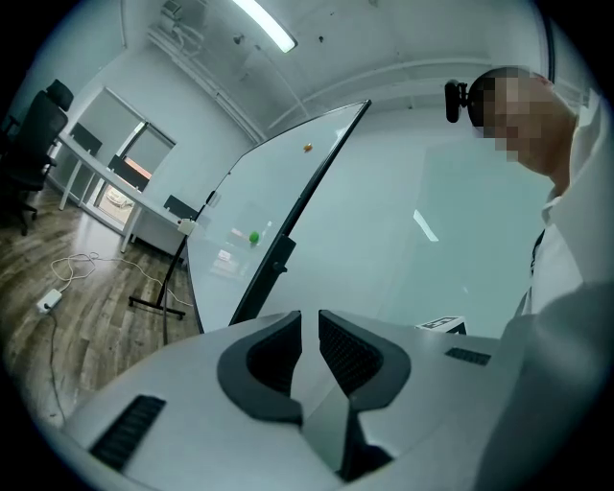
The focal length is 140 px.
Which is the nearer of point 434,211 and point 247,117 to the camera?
point 434,211

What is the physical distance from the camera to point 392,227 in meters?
0.80

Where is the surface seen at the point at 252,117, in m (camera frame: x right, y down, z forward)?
(-1.069, -2.424, 2.176)

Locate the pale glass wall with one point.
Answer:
(432,221)

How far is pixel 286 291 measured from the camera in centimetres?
104.7

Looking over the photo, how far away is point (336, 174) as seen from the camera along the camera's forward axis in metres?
1.40

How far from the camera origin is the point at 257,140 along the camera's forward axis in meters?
2.46

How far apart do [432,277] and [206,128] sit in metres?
3.63

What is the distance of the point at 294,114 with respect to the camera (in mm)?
2154

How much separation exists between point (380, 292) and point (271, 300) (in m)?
0.79

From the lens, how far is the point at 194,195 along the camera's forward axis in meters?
2.13

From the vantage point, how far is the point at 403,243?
28.43 inches

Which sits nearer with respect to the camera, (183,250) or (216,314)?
(216,314)

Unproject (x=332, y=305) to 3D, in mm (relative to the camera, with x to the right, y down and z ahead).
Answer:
(143, 370, 805)

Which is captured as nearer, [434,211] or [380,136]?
[434,211]

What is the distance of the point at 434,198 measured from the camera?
68.8 cm

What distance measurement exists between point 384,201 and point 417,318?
2.453 ft

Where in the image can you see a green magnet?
(254, 236)

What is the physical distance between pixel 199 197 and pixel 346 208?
2.58 meters
